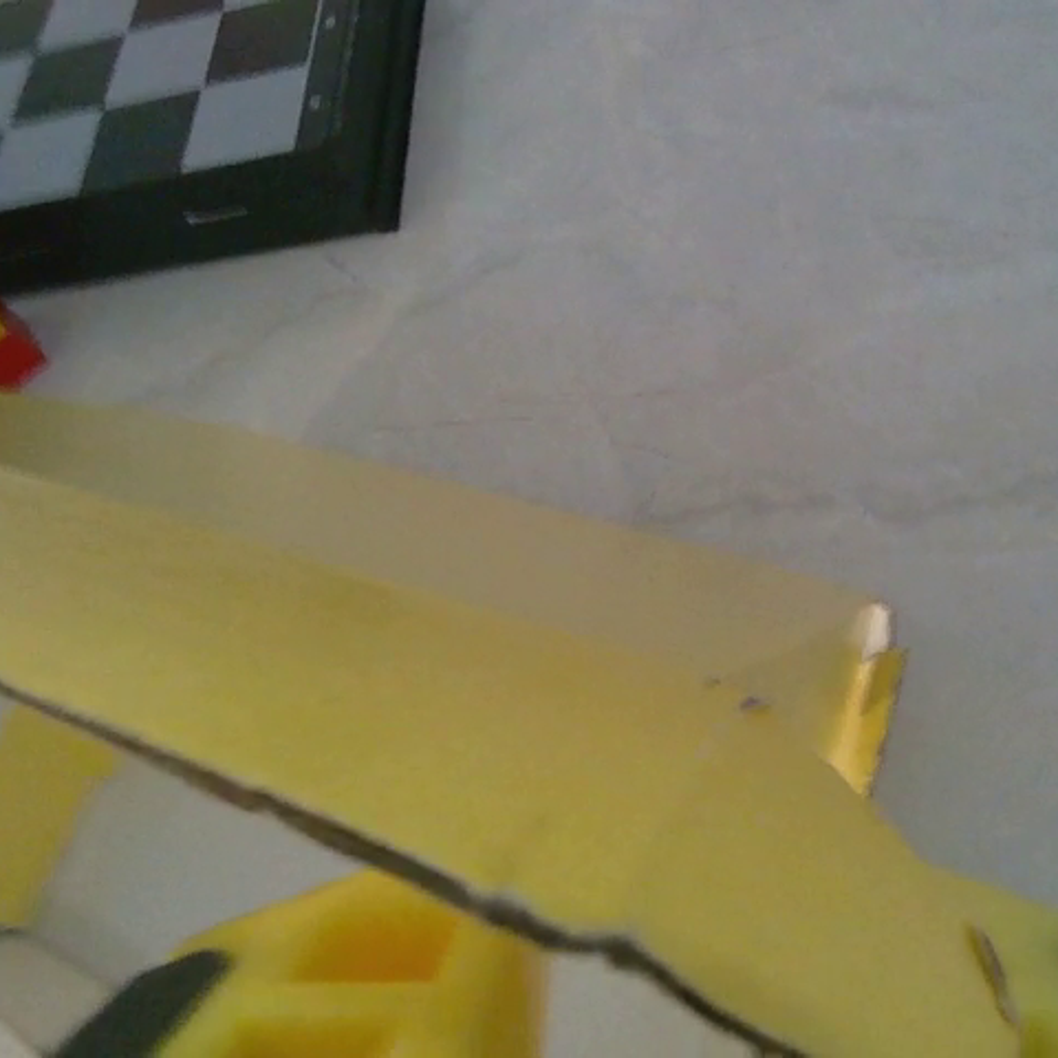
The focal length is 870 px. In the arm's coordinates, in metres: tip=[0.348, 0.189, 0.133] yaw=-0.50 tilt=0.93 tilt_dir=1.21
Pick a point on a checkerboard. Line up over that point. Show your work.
Checkerboard: pixel (65, 98)
Where the gripper would land: (740, 913)
Offset right in the picture ~ -0.224 m
Offset up in the picture ~ 0.272 m
Picture right, in the arm's axes = (cos(yaw), sin(yaw)) = (cos(-0.50), sin(-0.50)) = (0.878, -0.479)
Picture up, in the arm's axes = (-sin(yaw), cos(yaw)) = (0.479, 0.878)
Move = offset right * picture right + offset up * picture up = -0.224 * (0.878, -0.479) + 0.272 * (0.479, 0.878) = (-0.066, 0.346) m
New position = tip + move = (0.348, 0.189) + (-0.066, 0.346) = (0.282, 0.535) m
Distance to move = sqrt((-0.066)**2 + 0.346**2) = 0.352 m
Already lined up (within 0.02 m)? 0.352 >= 0.02, so no
